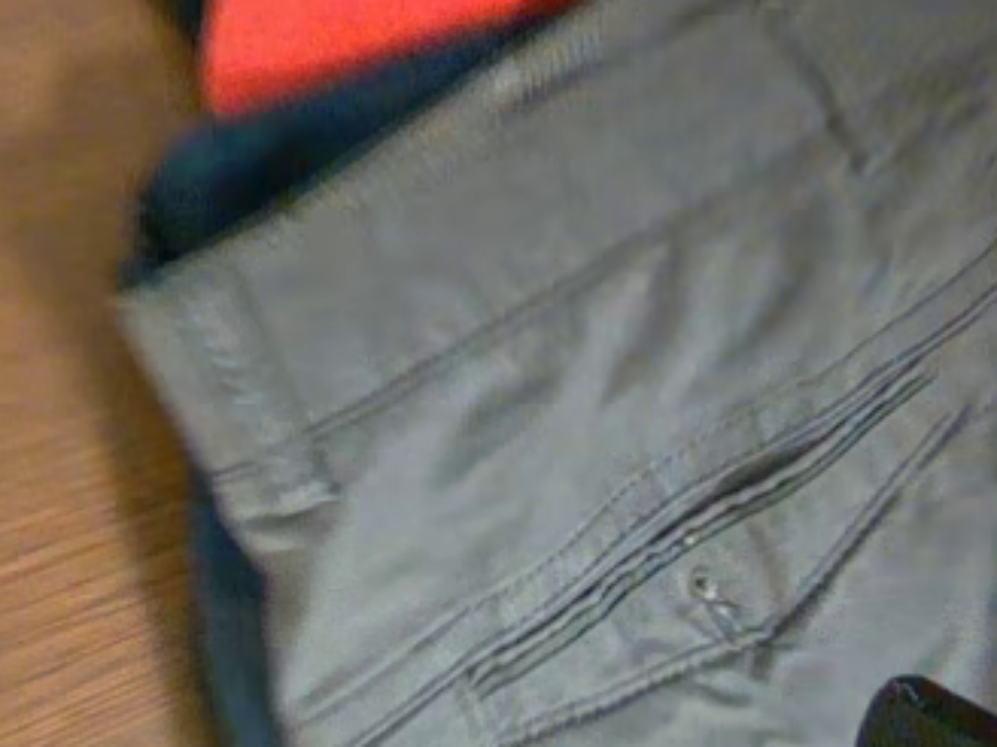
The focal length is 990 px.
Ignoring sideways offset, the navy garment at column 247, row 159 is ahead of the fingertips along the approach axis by 13.4 cm.
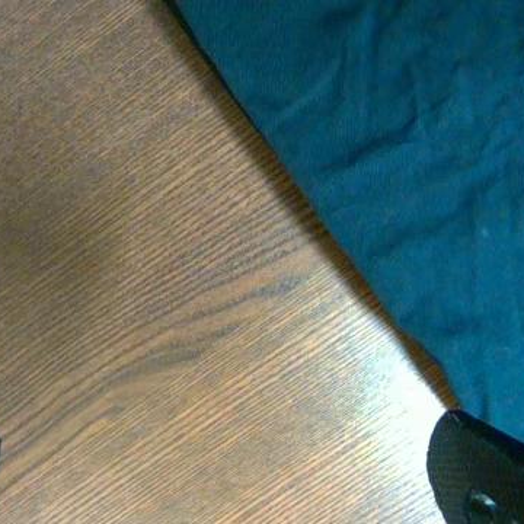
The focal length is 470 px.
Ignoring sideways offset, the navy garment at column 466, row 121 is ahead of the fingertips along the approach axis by 11.9 cm.
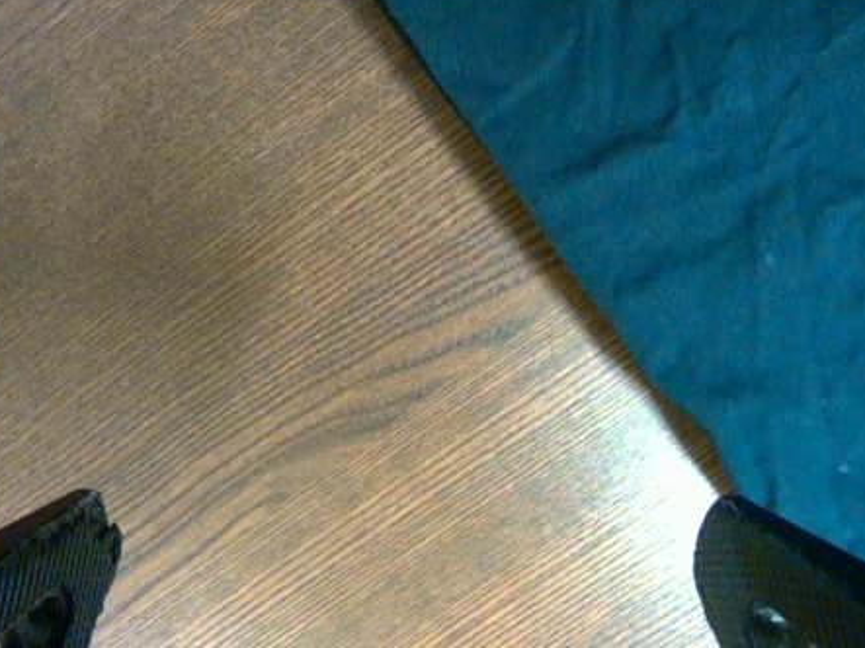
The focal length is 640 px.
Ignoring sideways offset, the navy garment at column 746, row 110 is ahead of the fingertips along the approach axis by 12.0 cm.
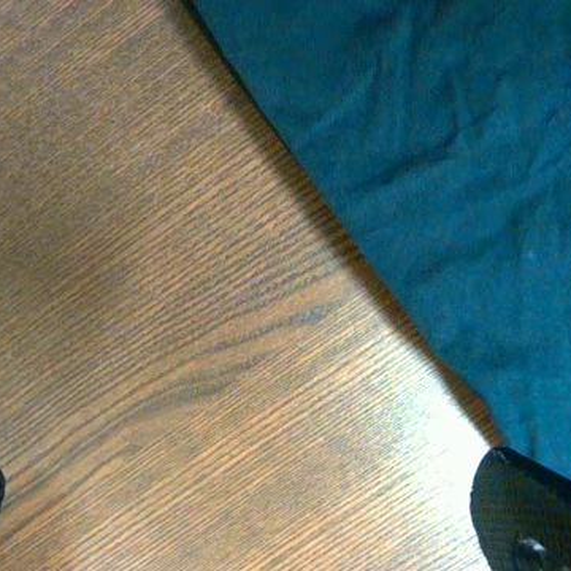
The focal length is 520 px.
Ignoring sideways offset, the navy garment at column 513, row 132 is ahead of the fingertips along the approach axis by 12.0 cm.
